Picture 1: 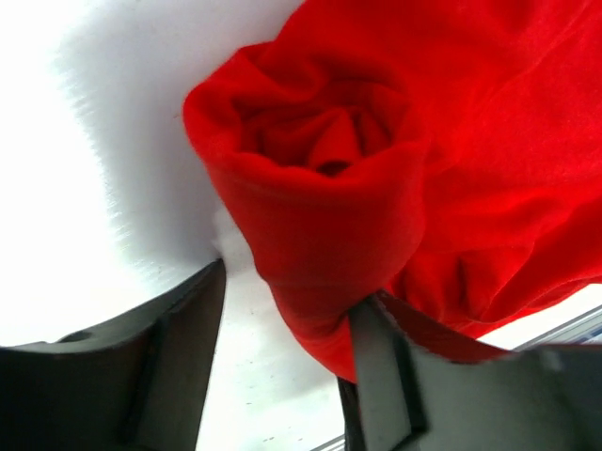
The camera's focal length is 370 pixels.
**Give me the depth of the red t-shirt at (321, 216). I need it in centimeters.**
10.0

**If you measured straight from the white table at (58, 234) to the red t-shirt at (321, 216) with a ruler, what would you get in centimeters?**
8.6

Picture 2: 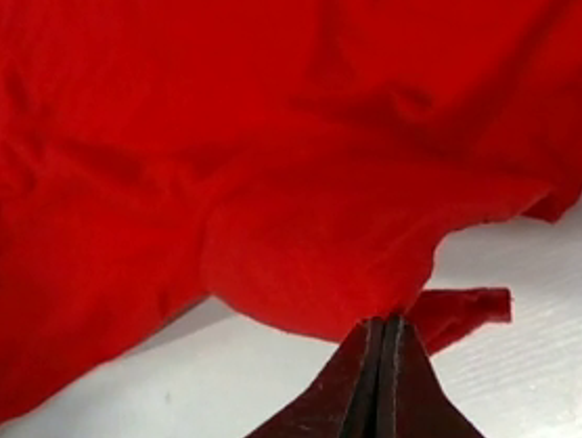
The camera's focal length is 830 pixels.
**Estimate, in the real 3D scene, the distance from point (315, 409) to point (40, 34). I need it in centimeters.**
48.8

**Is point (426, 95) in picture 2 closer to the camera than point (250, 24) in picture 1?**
Nope.

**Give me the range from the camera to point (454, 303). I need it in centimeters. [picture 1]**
20.1

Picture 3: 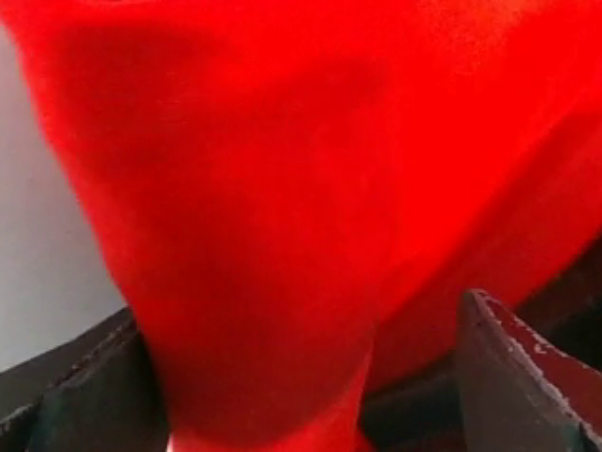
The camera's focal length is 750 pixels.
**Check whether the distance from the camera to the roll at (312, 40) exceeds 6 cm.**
Yep.

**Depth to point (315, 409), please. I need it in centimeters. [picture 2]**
10.1

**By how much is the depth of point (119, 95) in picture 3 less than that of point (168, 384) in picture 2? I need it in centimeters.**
38.1

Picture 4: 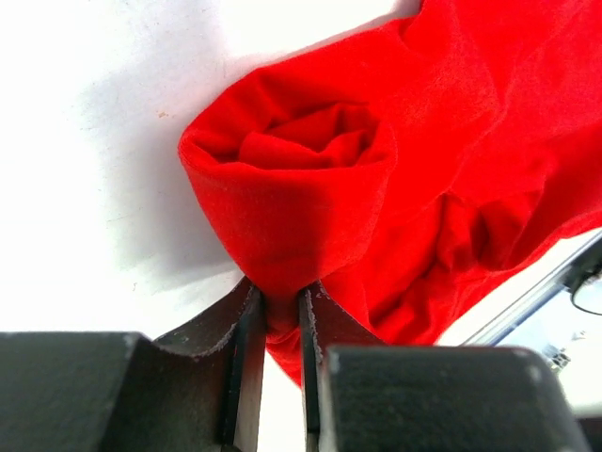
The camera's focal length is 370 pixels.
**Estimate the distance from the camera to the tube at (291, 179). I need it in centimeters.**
10.1

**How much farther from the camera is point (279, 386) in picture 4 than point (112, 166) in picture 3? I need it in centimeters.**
11.7

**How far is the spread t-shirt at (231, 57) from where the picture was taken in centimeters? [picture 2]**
44.0

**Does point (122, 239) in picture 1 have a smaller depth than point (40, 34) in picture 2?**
Yep.

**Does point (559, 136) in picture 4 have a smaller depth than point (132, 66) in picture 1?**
Nope.

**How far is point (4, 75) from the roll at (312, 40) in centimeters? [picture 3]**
4.6

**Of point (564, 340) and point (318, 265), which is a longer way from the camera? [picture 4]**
point (564, 340)

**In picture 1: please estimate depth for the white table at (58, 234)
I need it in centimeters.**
11.8

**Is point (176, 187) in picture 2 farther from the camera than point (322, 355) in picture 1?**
Yep.

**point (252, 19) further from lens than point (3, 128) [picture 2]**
Nope.

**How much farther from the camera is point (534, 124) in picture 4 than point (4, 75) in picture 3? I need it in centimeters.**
7.9

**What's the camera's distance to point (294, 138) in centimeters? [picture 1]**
10.8

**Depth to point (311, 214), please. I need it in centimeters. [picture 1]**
9.9

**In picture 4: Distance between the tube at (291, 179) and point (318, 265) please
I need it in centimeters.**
3.2

